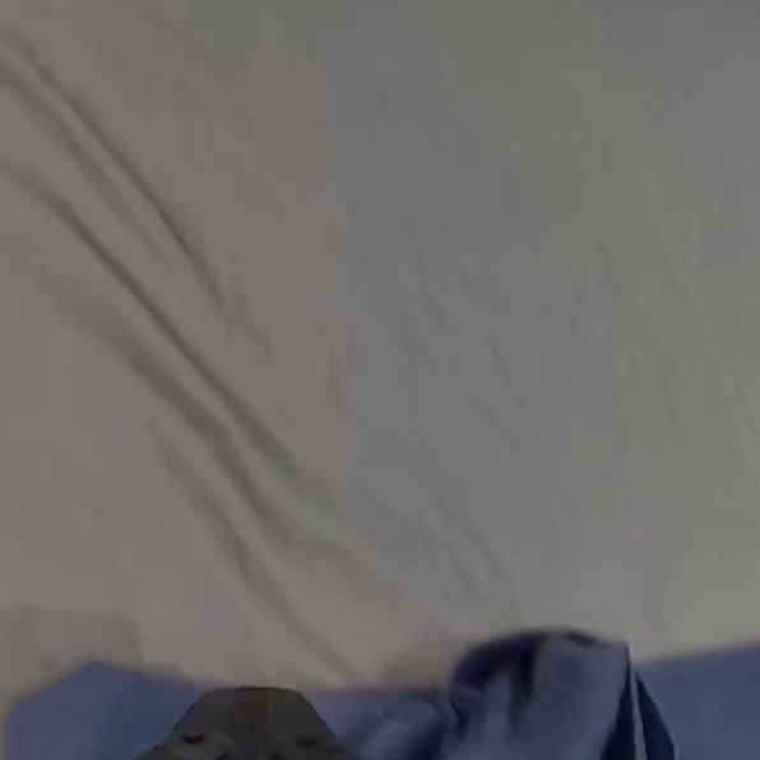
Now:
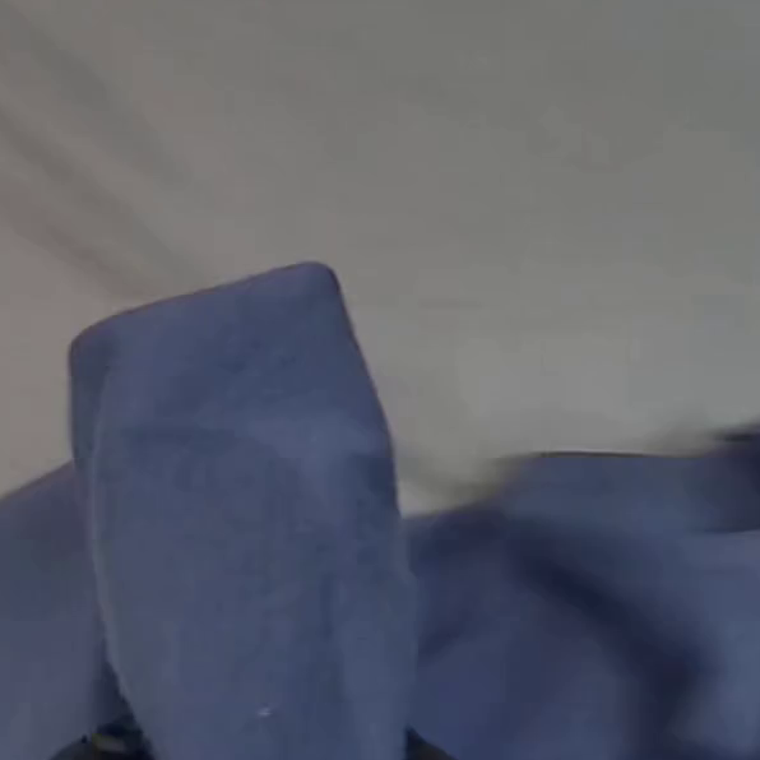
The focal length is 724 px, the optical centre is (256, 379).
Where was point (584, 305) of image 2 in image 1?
[625, 478]
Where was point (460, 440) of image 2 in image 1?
[497, 586]
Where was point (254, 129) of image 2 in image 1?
[346, 280]
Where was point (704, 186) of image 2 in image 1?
[748, 379]
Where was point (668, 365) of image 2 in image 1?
[696, 541]
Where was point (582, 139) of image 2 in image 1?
[640, 326]
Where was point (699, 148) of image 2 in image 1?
[747, 343]
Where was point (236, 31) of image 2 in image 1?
[340, 187]
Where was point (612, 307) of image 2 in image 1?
[650, 483]
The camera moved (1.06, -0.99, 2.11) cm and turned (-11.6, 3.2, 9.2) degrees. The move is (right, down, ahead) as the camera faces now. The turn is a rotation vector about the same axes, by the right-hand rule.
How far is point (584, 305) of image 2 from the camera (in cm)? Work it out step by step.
In image 1: (625, 478)
Lens distortion: too large to triangulate
Depth by eye ~ 24.9 cm
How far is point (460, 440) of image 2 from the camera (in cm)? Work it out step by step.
In image 1: (497, 586)
Lens distortion: too large to triangulate
Depth by eye ~ 22.7 cm
